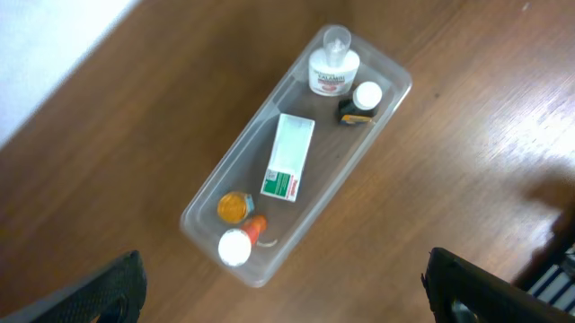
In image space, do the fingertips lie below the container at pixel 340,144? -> Yes.
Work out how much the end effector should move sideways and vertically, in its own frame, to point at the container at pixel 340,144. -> Right 7.9 cm, then down 10.1 cm.
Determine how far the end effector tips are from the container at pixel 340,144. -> 36.6 cm.
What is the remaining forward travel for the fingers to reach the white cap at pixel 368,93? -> 26.2 cm.
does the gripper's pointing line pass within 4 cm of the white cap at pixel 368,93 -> No.
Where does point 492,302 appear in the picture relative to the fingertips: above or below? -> Below.
